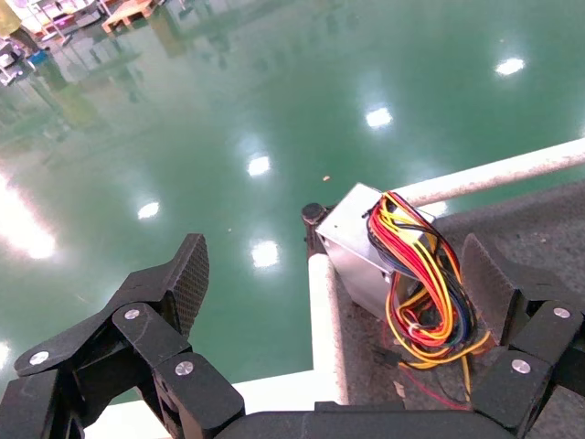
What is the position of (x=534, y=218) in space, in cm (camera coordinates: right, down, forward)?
(27.7, -0.2, 44.5)

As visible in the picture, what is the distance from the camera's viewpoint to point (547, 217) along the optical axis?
43.9 centimetres

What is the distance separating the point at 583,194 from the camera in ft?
1.45

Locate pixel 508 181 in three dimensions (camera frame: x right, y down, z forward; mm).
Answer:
(237, -42, 426)

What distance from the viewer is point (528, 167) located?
0.42 meters

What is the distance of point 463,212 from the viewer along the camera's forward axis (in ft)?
1.60

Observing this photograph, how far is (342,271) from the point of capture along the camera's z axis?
1.283 ft

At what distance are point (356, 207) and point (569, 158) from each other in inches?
9.80

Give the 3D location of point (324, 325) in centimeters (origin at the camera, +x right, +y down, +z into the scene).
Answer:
(3.0, 9.6, 36.1)

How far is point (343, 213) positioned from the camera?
354 millimetres

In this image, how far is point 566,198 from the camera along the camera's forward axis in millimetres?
446

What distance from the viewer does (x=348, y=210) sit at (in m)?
0.35

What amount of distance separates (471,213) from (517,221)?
2.07 inches

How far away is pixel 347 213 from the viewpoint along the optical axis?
13.90 inches
